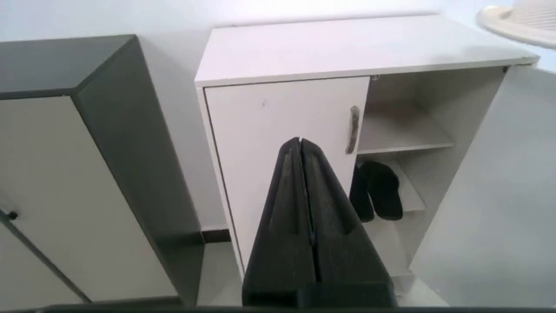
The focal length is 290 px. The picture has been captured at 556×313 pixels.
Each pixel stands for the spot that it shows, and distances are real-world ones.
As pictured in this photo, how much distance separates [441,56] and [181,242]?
78.0 cm

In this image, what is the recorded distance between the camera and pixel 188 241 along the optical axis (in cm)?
89.8

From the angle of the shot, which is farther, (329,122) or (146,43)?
(146,43)

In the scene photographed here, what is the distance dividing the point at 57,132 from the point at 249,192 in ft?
1.106

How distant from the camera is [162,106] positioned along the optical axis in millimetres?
735

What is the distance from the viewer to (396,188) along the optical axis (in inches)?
30.55

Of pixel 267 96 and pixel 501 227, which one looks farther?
pixel 501 227

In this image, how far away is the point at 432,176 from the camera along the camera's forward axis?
2.352 feet

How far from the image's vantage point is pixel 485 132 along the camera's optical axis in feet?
1.760

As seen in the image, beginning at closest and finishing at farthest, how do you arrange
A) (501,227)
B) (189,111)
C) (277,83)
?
1. (277,83)
2. (501,227)
3. (189,111)

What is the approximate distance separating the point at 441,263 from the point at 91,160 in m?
0.831

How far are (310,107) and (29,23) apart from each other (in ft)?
2.101

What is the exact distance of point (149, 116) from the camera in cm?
67.2

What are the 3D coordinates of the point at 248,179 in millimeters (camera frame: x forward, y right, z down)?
(546, -54, 37)

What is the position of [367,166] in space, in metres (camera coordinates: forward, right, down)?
(0.838, 0.264, 0.019)

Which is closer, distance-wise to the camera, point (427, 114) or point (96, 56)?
point (96, 56)

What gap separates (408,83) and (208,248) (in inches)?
34.33

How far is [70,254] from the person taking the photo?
25.78 inches

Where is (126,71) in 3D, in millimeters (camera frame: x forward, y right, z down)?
(573, -305, -178)

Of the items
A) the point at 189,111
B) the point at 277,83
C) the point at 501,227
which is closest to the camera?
the point at 277,83

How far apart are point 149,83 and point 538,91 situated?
761 mm

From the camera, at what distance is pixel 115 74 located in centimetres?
53.1

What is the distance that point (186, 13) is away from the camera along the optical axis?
0.611 m
